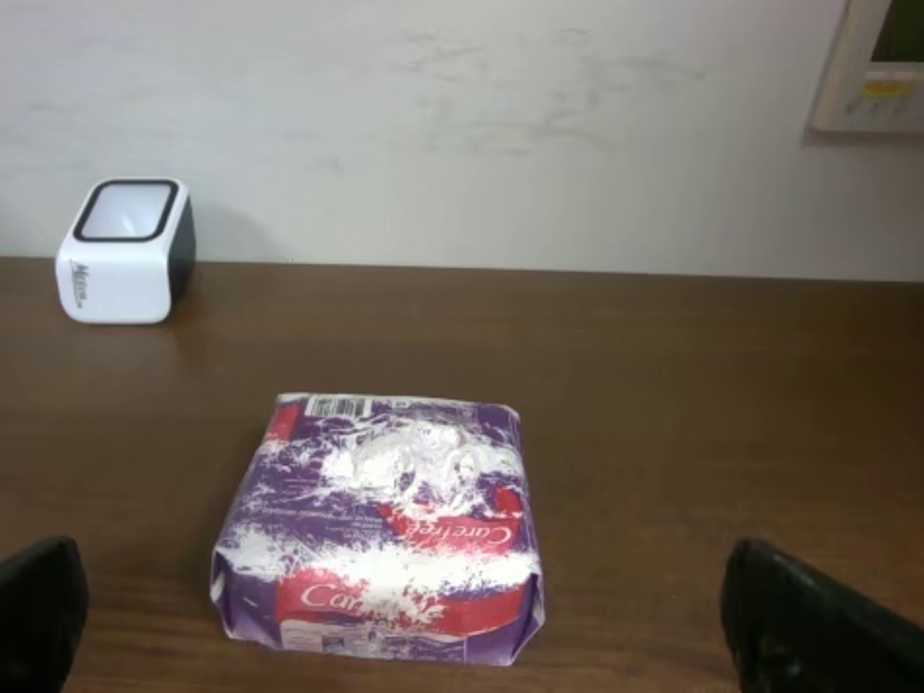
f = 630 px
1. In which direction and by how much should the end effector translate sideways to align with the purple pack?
left: 8 mm
